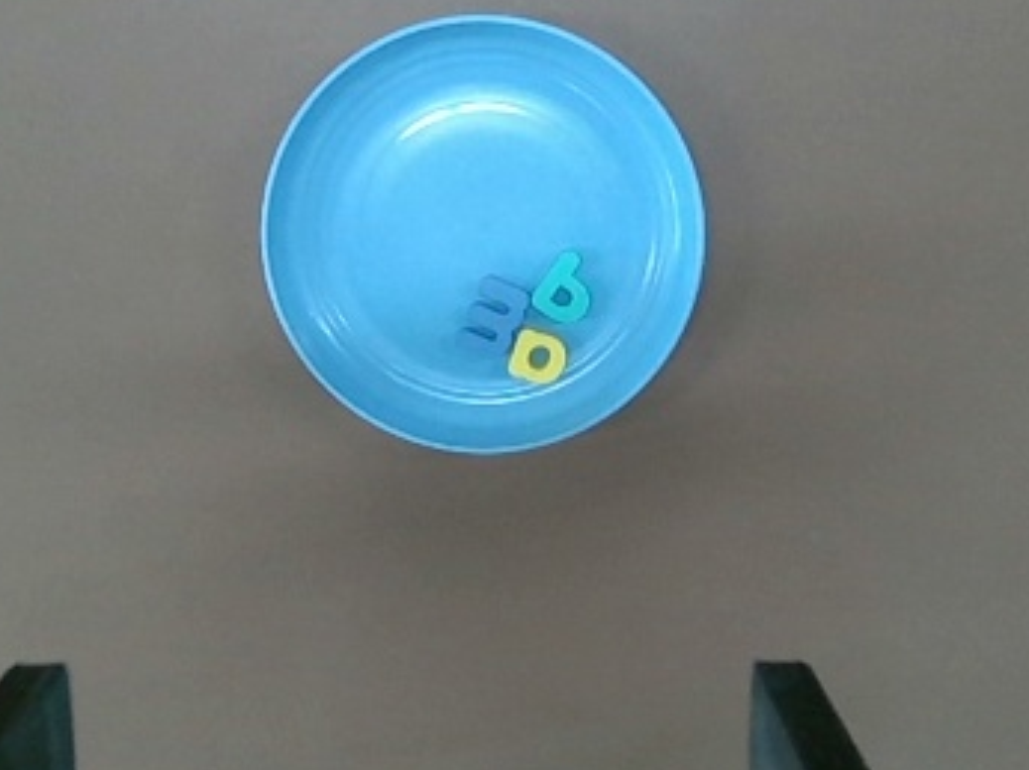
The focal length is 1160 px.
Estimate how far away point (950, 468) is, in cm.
54.9
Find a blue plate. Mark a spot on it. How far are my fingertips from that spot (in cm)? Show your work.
Where the fingertips would meet: pixel (415, 689), depth ~ 16.4 cm
Blue plate: pixel (483, 159), depth ~ 52.7 cm
Forward = object depth - fingertip depth = 52.7 - 16.4 = 36.3 cm
Right of the fingertips ~ 0.8 cm
Down from the fingertips ~ -10.6 cm
Straight-line distance = sqrt(forward**2 + right**2 + down**2) = sqrt(36.3**2 + 0.8**2 + (-10.6)**2) = 37.8 cm
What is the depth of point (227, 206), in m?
0.539
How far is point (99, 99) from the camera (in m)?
0.533
